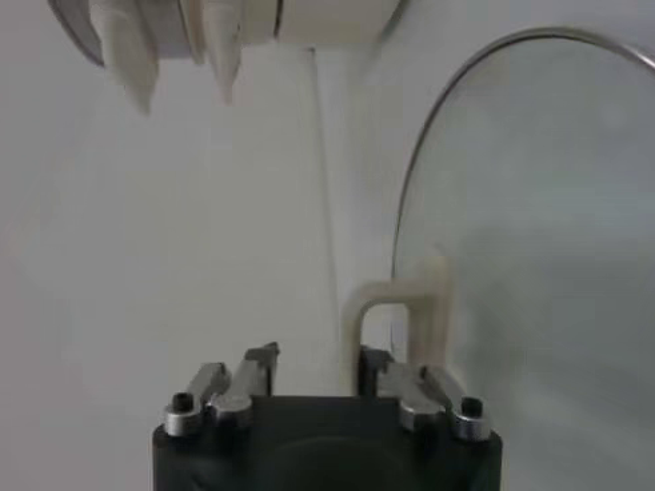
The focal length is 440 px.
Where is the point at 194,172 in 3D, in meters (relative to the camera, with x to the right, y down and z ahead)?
(-0.180, -0.098, 0.581)

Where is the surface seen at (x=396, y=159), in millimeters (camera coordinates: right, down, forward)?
(53, -67, 346)

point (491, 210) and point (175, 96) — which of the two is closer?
point (491, 210)

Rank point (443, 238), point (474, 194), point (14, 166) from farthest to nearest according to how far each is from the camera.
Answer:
1. point (14, 166)
2. point (443, 238)
3. point (474, 194)

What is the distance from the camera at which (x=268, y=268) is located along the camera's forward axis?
1.944 ft

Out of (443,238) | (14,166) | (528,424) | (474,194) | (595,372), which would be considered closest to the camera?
(595,372)

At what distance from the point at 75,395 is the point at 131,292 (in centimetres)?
15.1

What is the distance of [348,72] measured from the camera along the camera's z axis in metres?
0.445

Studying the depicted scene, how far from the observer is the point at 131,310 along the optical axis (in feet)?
1.845

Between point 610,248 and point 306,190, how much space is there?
0.466 m

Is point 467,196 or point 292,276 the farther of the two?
point 292,276

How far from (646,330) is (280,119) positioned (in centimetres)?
52.1

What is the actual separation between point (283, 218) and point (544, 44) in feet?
1.457

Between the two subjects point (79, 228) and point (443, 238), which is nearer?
point (443, 238)

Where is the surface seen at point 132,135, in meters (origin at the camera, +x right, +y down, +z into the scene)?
(-0.260, -0.147, 0.569)

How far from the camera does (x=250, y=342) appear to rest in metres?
0.585

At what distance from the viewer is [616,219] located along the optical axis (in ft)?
0.522

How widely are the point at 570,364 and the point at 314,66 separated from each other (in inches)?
20.44

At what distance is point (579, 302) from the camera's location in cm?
18.0

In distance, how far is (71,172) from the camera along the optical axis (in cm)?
55.5

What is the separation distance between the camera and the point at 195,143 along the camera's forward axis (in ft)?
1.910

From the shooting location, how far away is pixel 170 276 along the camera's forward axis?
0.572 meters

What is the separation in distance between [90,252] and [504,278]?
52.0 centimetres
